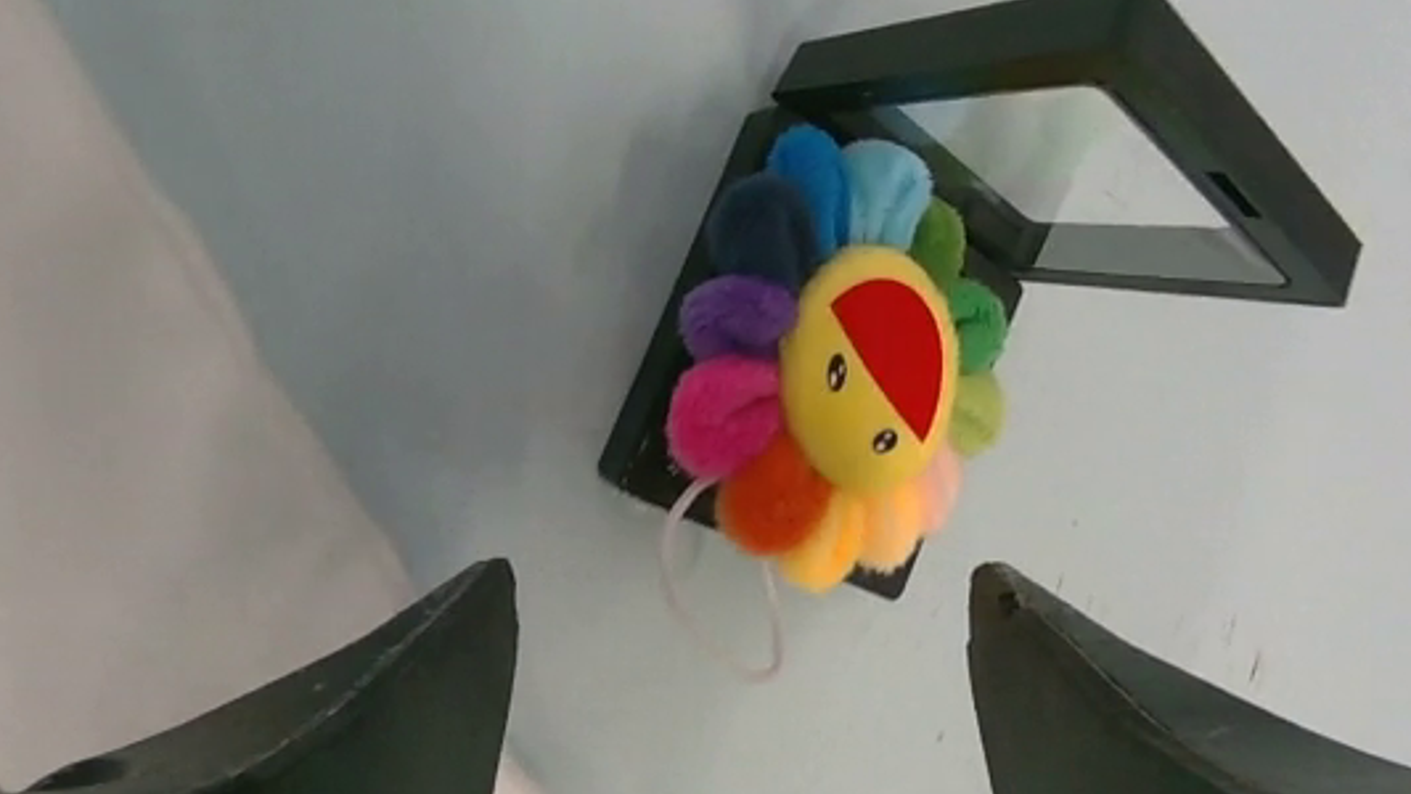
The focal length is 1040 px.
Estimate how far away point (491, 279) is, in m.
0.151
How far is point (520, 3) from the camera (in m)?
0.145
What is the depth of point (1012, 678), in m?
0.121
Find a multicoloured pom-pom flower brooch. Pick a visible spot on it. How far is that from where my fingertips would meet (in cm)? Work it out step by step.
Where the fingertips would meet: at (739, 579), depth ≈ 14.9 cm
Multicoloured pom-pom flower brooch: at (832, 403), depth ≈ 15.5 cm
Forward = object depth - fingertip depth = 15.5 - 14.9 = 0.6 cm
Right of the fingertips ≈ 1.4 cm
Down from the fingertips ≈ -2.6 cm
Total distance = √(forward² + right² + down²) = √(0.6² + 1.4² + (-2.6)²) = 3.0 cm
